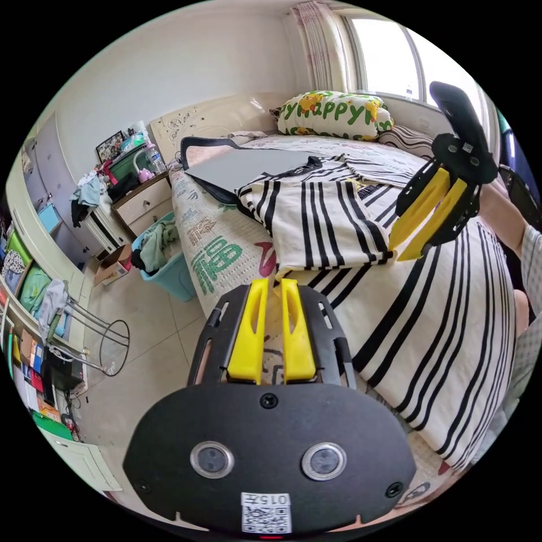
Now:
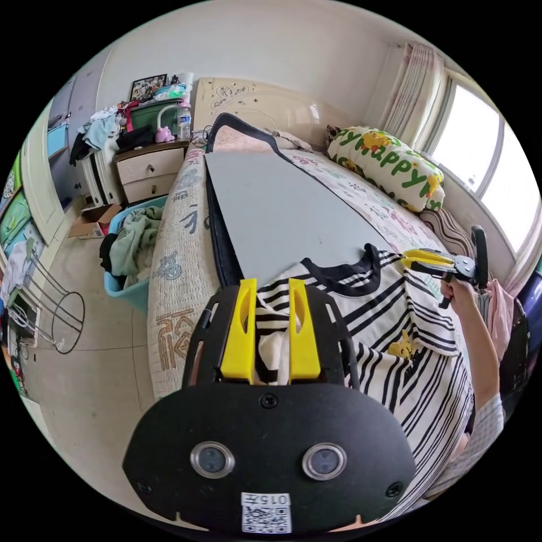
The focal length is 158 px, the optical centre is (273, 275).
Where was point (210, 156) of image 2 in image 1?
[190, 170]
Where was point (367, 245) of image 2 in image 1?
[308, 159]
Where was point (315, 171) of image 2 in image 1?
[272, 146]
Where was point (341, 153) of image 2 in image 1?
[289, 125]
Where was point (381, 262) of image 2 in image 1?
[321, 162]
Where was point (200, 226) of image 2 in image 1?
[199, 195]
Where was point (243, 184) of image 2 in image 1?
[219, 170]
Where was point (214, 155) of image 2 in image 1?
[192, 168]
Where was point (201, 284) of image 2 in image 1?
[208, 208]
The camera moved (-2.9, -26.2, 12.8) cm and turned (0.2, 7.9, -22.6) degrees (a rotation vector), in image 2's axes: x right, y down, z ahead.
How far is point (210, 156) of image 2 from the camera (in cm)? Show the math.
Same point in image 1: (190, 170)
Lens distortion: too large to triangulate
Depth: about 63.8 cm
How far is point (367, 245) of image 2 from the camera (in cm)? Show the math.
Same point in image 1: (308, 159)
Lens distortion: too large to triangulate
Depth: about 35.0 cm
